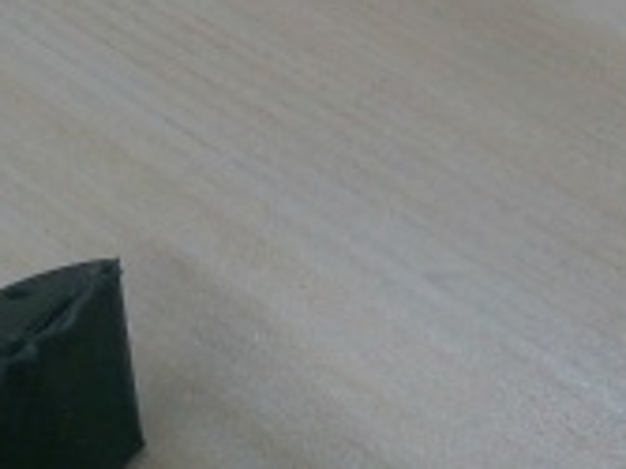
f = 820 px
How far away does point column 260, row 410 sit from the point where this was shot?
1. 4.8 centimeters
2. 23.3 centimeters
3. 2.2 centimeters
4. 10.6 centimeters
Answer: 4. 10.6 centimeters
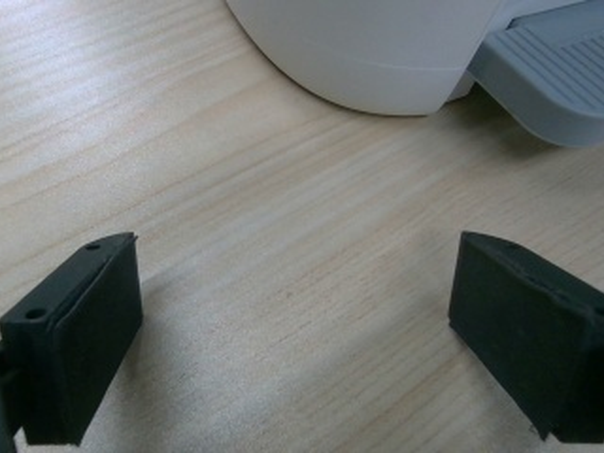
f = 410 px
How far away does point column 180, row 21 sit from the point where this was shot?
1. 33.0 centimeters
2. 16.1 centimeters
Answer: 2. 16.1 centimeters
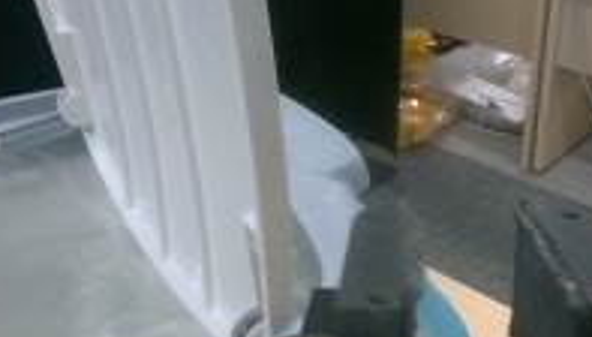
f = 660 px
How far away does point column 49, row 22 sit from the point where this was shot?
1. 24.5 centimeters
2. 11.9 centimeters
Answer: 1. 24.5 centimeters
